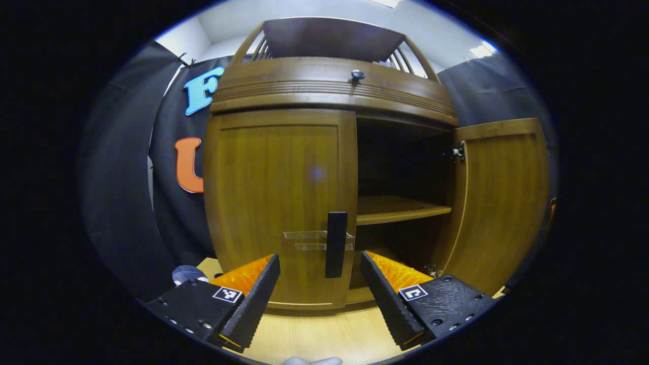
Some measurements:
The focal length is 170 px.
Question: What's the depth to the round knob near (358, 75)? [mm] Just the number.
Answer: 221

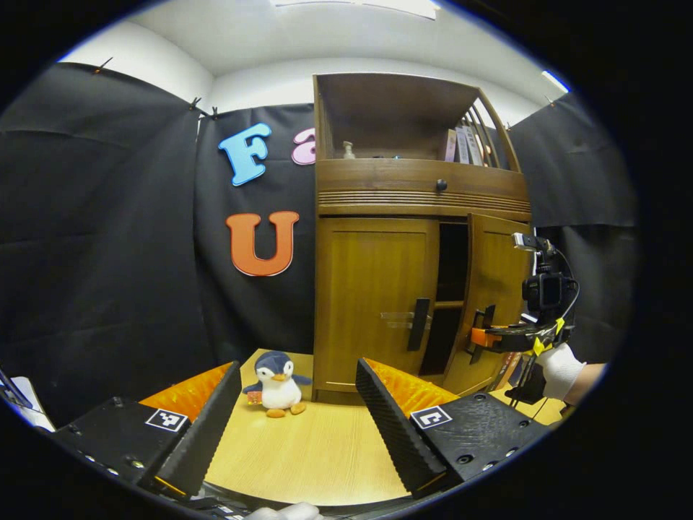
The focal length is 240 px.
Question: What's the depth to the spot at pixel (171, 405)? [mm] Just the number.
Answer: 63

